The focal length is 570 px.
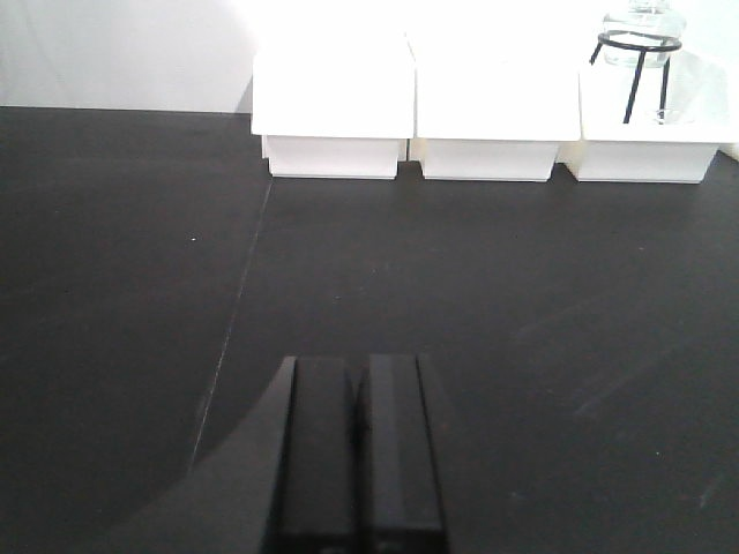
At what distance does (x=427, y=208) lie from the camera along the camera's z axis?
1.737 ft

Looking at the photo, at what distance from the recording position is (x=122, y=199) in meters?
0.527

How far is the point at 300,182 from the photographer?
0.571m

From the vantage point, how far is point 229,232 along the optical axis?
18.92 inches

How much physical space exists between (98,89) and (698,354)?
0.711 meters

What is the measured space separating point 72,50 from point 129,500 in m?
0.623

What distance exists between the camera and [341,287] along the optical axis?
0.415m

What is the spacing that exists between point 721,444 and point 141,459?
0.298m

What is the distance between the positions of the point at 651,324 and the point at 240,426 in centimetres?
37.0

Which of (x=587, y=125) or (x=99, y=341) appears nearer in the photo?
(x=99, y=341)

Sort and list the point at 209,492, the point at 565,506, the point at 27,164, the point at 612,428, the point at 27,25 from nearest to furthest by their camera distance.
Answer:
the point at 209,492 → the point at 565,506 → the point at 612,428 → the point at 27,164 → the point at 27,25

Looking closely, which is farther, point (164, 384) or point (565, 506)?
point (164, 384)

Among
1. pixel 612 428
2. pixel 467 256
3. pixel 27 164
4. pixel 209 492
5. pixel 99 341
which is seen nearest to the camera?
pixel 209 492

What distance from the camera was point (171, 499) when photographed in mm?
72

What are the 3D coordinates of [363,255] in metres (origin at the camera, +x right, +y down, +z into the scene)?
(0.008, 0.003, 0.455)

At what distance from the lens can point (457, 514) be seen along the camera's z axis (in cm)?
7.1

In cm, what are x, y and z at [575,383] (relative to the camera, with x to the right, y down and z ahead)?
(13.1, 7.8, 33.7)

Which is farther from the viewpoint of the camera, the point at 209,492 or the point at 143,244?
the point at 143,244

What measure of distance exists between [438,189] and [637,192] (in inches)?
7.86

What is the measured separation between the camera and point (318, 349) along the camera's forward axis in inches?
14.07

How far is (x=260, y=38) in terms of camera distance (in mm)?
707

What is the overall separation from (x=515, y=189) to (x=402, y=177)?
0.114 m

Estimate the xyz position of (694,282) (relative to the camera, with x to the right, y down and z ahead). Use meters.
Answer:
(0.258, 0.023, 0.433)
